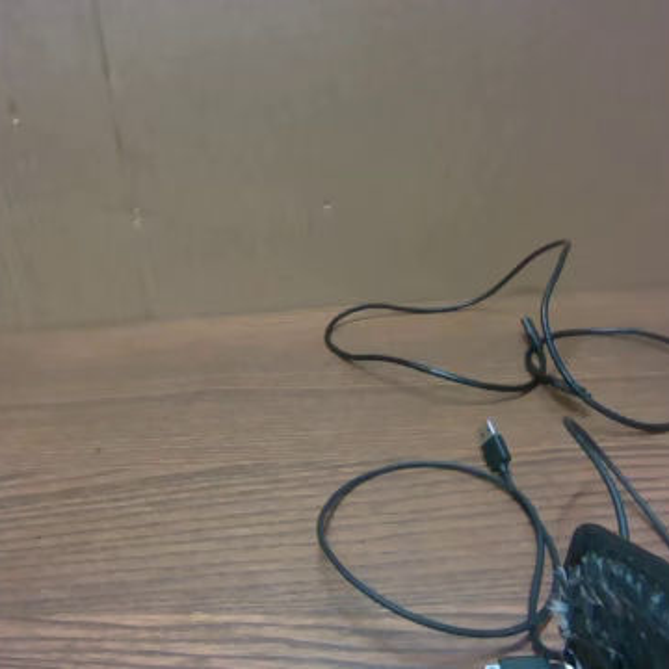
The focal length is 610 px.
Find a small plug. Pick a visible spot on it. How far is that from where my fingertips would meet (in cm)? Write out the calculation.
Where the fingertips would meet: pixel (272, 553), depth ≈ 9.5 cm
Small plug: pixel (495, 452), depth ≈ 37.6 cm
Forward = object depth - fingertip depth = 37.6 - 9.5 = 28.1 cm
Right of the fingertips ≈ 13.9 cm
Down from the fingertips ≈ 4.1 cm
Straight-line distance = √(forward² + right² + down²) = √(28.1² + 13.9² + 4.1²) = 31.6 cm
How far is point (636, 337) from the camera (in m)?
0.51
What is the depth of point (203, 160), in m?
0.58
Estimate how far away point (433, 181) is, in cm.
57.3
